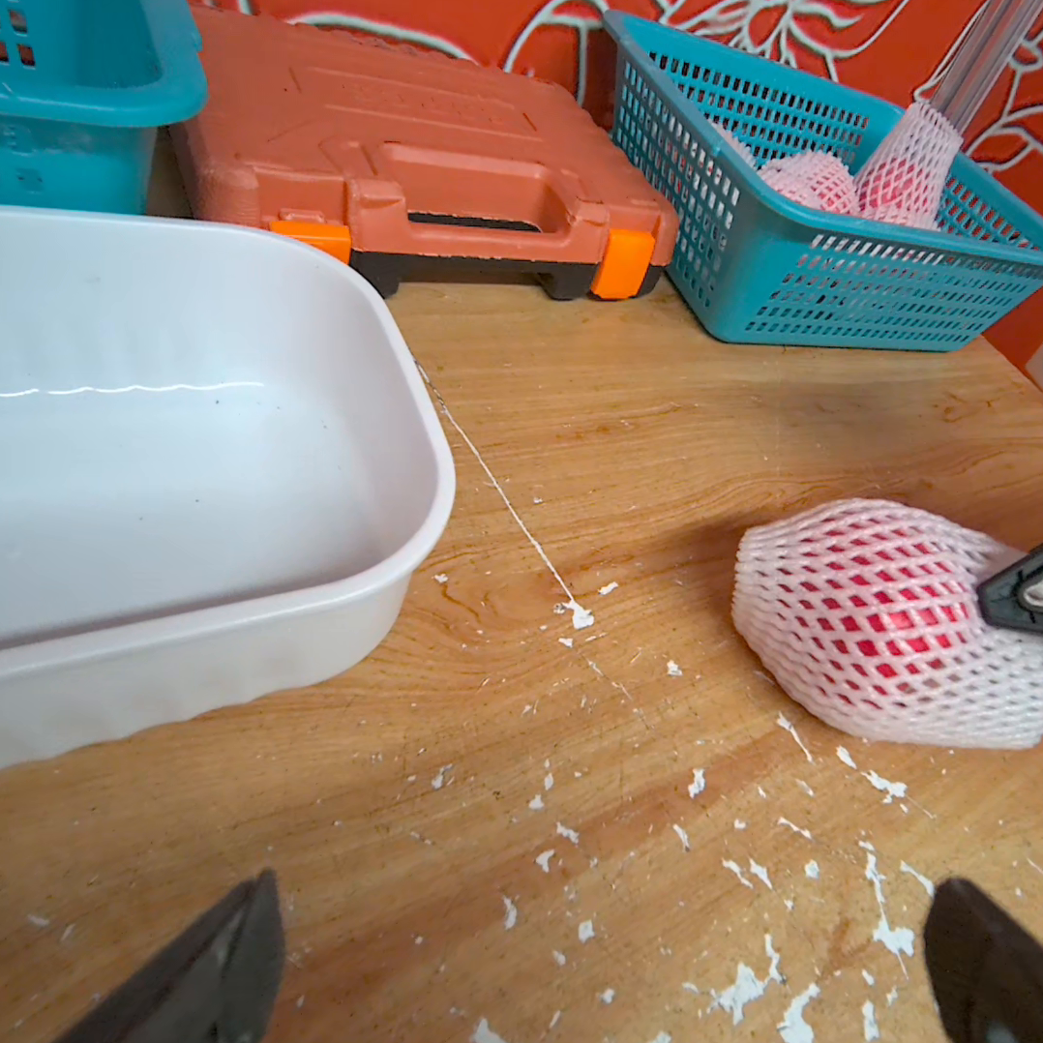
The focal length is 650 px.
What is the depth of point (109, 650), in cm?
14.1
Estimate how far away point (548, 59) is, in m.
0.490
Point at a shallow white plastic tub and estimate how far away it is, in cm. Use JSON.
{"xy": [65, 475], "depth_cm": 22.7}
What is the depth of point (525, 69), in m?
0.487
